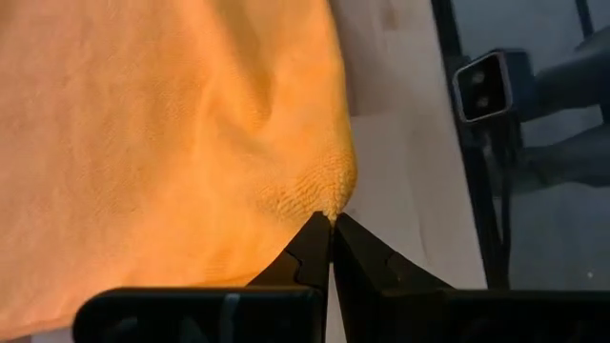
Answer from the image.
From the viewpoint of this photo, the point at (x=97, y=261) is 18.3 cm away.
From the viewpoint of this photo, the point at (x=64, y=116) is 19.2 cm away.
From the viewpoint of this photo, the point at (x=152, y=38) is 20.4 cm away.
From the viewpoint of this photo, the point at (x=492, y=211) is 25.9 cm away.
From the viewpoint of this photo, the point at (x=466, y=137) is 26.0 cm away.
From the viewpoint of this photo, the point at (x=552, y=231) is 26.4 cm away.
